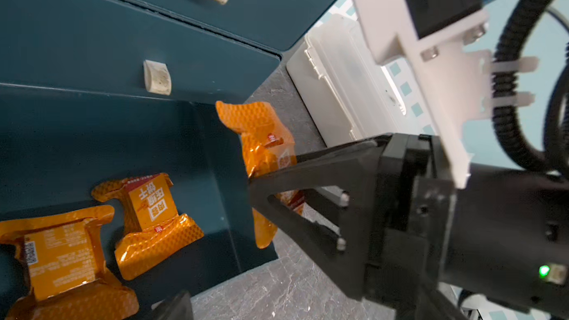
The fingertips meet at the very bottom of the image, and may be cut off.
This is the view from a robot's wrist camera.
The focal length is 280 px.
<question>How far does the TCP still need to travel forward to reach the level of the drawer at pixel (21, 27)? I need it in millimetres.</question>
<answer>81 millimetres along the approach axis.</answer>
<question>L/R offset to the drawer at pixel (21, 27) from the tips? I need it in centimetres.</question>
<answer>For the drawer at pixel (21, 27): 13.4 centimetres left.</answer>
